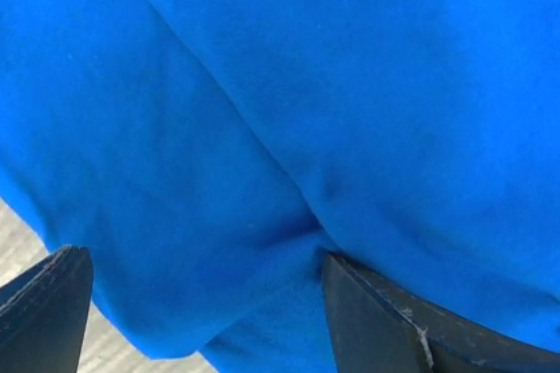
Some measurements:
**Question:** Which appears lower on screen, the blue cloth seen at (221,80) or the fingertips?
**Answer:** The fingertips

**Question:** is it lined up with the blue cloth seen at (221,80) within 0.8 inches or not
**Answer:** Nope

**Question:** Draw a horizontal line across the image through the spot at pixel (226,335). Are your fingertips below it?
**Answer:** Nope

